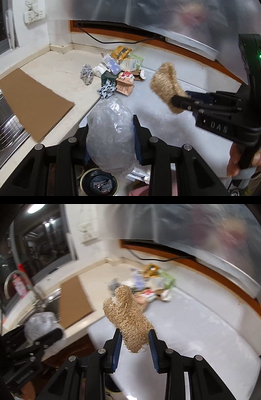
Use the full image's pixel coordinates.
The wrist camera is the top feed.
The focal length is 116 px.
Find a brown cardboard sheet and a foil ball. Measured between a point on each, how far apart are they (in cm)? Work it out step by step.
Brown cardboard sheet: at (34, 98), depth ~ 33.4 cm
Foil ball: at (86, 73), depth ~ 39.8 cm
Offset across the image ~ 20.4 cm
Depth offset = 39.8 - 33.4 = 6.4 cm
Straight-line distance = sqrt(offset across the image**2 + depth offset**2) = sqrt(20.4**2 + 6.4**2) = 21.4 cm
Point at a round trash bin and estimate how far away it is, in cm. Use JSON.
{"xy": [99, 185], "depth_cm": 56.1}
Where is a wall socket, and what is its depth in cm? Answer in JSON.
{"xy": [33, 13], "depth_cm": 44.6}
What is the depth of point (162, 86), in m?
0.181
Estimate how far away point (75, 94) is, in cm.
37.2
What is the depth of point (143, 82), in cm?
44.7
